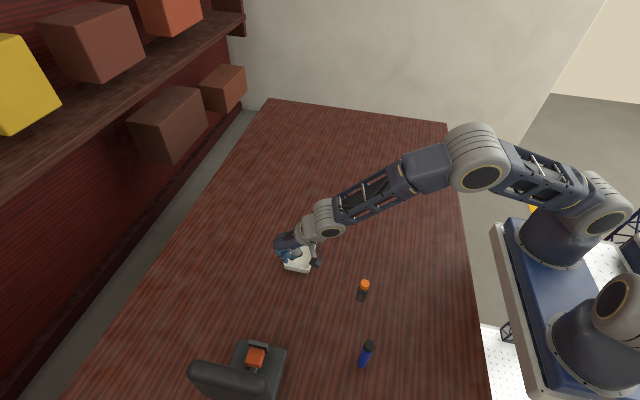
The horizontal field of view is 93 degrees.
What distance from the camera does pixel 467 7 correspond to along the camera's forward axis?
2.13 meters

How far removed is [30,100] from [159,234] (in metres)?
1.17

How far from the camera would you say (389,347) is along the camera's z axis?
774mm

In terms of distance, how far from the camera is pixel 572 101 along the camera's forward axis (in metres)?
3.54

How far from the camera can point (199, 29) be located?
5.927 feet

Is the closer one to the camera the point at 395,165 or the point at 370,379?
the point at 395,165

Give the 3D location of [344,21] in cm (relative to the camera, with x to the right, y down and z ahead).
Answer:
(18.9, -137.8, 234.8)

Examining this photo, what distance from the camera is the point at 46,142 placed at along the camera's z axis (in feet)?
3.24

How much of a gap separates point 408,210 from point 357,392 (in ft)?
2.05

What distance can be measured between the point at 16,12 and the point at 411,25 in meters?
2.23

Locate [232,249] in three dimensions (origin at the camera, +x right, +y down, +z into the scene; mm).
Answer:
(-276, 156, 961)

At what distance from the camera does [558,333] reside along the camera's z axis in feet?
1.99

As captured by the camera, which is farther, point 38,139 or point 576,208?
point 38,139

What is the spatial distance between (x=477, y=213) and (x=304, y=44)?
1.91 m

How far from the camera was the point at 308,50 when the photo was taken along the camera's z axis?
100.58 inches

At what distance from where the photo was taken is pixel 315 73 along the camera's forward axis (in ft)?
8.79

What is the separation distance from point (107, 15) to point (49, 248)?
1.04 meters

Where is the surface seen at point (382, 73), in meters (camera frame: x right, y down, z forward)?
(0.526, -1.065, 2.563)

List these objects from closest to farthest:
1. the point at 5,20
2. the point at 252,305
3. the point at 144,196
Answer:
the point at 252,305 → the point at 5,20 → the point at 144,196

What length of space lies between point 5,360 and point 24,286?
1.024 feet

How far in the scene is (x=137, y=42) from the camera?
1.26 metres

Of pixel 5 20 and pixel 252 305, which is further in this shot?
pixel 5 20

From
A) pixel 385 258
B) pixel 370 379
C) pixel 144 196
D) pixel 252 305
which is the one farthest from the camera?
pixel 144 196
